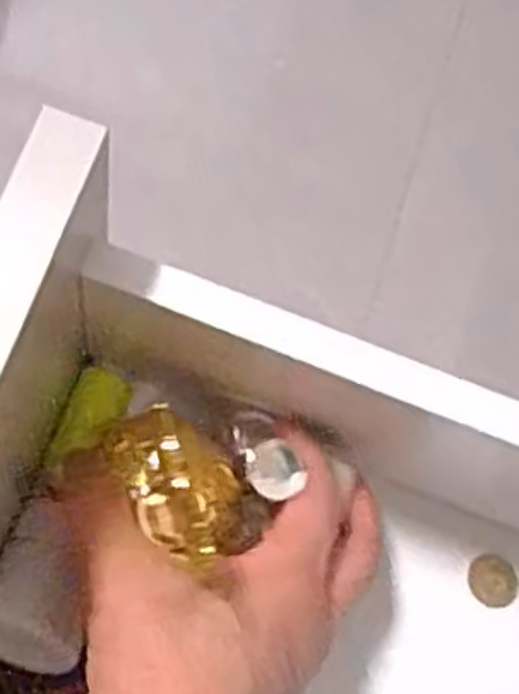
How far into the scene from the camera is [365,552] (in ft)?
1.226

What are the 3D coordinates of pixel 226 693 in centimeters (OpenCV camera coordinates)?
(-1.1, 9.6, 29.9)

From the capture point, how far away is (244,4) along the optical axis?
960mm

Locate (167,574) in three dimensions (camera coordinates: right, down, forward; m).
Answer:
(-0.029, 0.068, 0.313)

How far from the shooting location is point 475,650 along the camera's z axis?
1.437 feet

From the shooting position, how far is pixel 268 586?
31.7cm

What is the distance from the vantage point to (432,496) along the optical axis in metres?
0.438

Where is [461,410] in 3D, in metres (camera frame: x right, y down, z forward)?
(0.058, 0.017, 0.307)

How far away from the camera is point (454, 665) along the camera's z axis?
436mm

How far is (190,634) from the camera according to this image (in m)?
0.305

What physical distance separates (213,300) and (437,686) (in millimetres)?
215

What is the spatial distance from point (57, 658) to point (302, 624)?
0.346 feet

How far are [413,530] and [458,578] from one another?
0.083ft

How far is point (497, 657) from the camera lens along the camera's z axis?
17.31 inches

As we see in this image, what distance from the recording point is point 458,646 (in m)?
0.437
